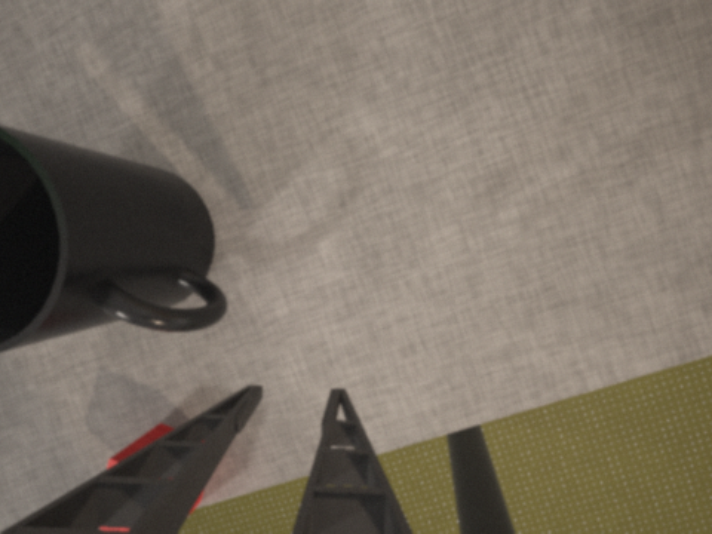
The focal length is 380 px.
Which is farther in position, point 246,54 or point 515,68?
point 246,54

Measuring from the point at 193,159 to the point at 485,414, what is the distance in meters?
0.222

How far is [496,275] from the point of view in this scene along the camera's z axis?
0.204 meters

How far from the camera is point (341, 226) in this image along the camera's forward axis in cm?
21.7

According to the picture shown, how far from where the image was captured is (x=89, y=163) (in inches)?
6.34

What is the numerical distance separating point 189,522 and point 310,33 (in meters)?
1.575

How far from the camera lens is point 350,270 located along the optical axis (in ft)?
0.714

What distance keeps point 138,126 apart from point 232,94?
60mm

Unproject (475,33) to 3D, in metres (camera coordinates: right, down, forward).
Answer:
(0.064, -0.123, 0.197)

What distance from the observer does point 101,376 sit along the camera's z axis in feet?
0.818

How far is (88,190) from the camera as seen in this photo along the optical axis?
150 mm

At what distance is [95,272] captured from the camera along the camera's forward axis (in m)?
0.151

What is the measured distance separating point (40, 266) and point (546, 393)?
28.0 cm

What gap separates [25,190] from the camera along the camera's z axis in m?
0.200

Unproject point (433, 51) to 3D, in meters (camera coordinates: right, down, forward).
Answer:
(0.042, -0.115, 0.202)

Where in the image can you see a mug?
(12, 241)
